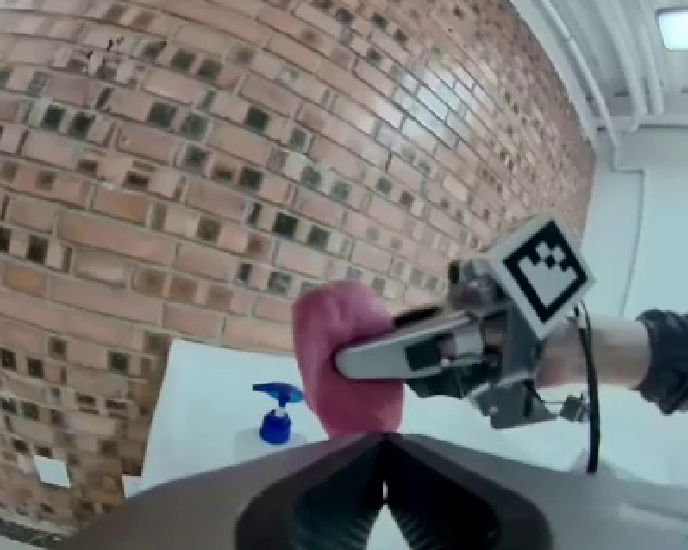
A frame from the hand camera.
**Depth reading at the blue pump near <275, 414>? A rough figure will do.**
Close to 0.23 metres.

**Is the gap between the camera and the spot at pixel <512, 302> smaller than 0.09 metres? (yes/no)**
No.

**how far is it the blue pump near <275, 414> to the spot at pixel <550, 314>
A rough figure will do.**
Estimated: 0.25 metres.

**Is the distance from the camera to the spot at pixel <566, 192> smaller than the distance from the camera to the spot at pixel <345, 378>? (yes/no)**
No.

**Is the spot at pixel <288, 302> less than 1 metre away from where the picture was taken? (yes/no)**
Yes.

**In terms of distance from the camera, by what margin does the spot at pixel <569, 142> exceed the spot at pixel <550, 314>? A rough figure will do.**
Roughly 0.95 metres.

